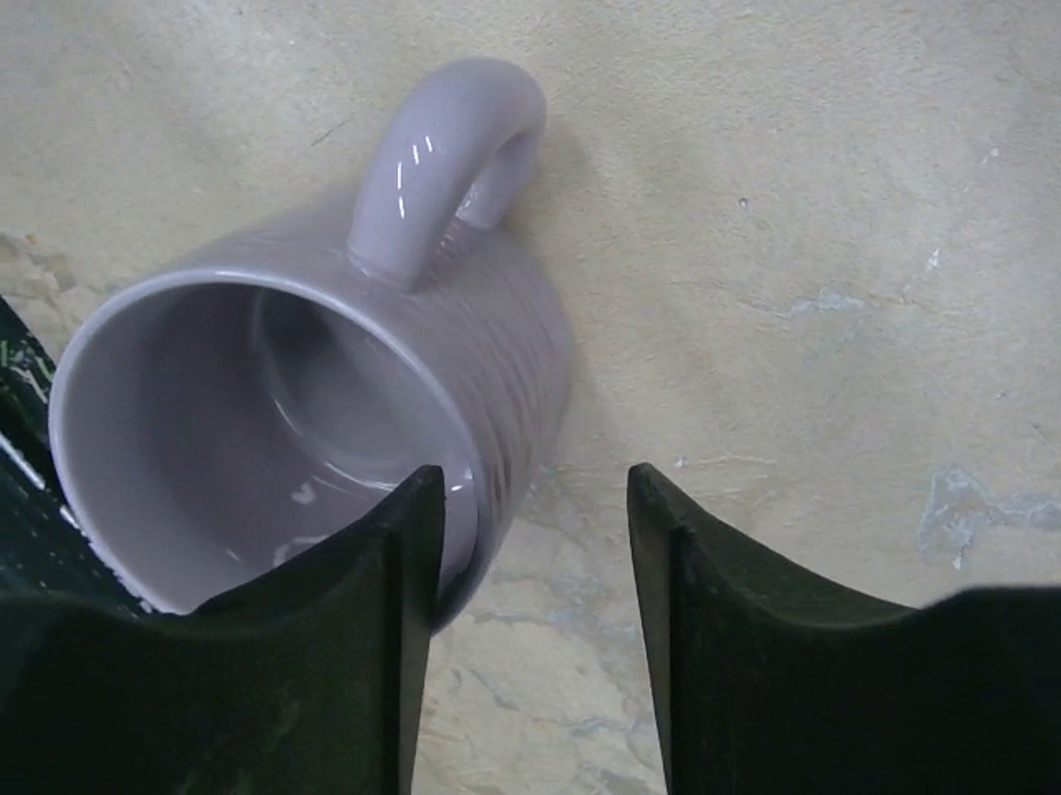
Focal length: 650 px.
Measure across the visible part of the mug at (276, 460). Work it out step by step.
Physical span ≈ 12.6 cm
Edge pixels: (116, 573), (544, 274)
Apparent span = √((544 - 116)² + (573 - 274)²) = 522 px
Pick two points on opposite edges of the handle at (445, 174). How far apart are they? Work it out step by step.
Physical span ≈ 4.8 cm
Edge pixels: (388, 282), (506, 62)
Apparent span = √((506 - 388)² + (282 - 62)²) = 250 px
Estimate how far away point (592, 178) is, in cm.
17.6
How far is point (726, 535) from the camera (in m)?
0.099
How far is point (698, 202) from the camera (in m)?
0.175
